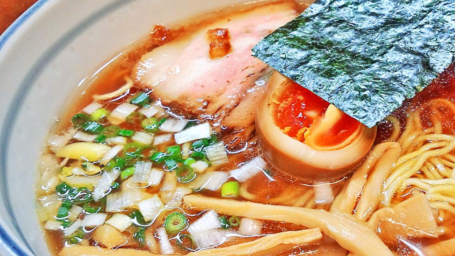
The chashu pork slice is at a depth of 25 centimeters.
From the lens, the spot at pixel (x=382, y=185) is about 22 centimeters away.
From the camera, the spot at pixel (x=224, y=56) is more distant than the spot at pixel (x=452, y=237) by 6 centimeters.
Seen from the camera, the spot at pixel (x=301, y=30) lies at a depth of 23 centimeters.
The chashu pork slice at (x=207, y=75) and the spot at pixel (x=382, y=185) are 9 centimeters apart.
